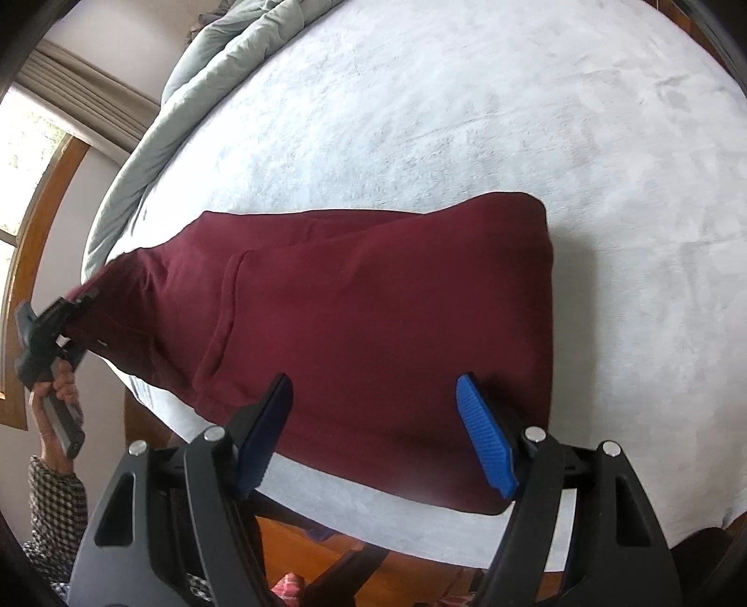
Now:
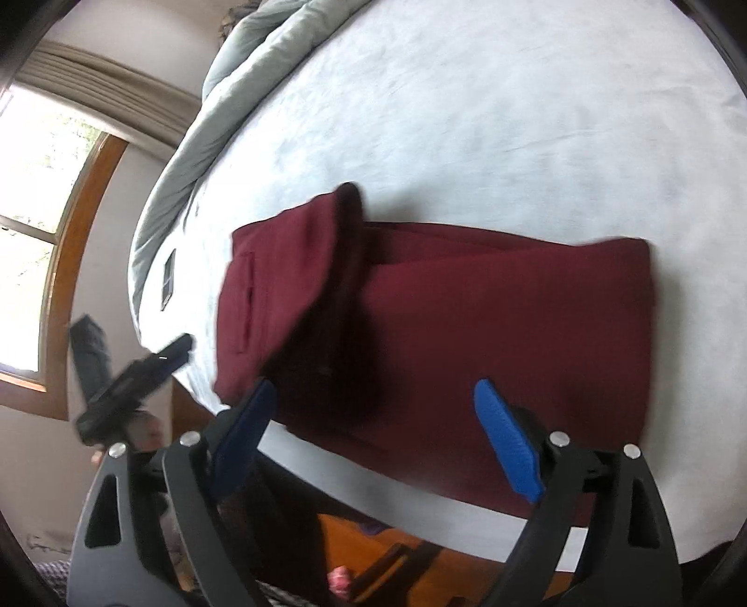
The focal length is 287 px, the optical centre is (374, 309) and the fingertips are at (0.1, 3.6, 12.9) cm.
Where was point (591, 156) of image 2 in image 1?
[493, 135]
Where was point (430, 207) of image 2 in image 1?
[332, 196]
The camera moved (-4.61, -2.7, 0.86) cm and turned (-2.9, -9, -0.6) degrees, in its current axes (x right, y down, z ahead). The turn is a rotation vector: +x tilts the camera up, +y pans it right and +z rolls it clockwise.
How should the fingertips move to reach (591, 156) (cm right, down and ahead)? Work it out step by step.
Same point in image 1: (493, 135)
Lens distortion: too large to triangulate
Estimated depth ≈ 15.3 cm
Right of the camera ≈ 17.1 cm
Down from the camera ≈ -12.2 cm
From the fingertips = (right, down, depth) - fingertips = (17.1, -12.2, 15.3) - (0.1, 3.6, 12.9) = (17.0, -15.8, 2.4) cm
Between the fingers? no
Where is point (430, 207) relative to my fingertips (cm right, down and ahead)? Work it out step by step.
Same point in image 1: (332, 196)
Lens distortion: too large to triangulate
Estimated depth ≈ 23.3 cm
Right of the camera ≈ 4.8 cm
Down from the camera ≈ -8.8 cm
From the fingertips = (right, down, depth) - fingertips = (4.8, -8.8, 23.3) - (0.1, 3.6, 12.9) = (4.7, -12.4, 10.4) cm
Between the fingers? no
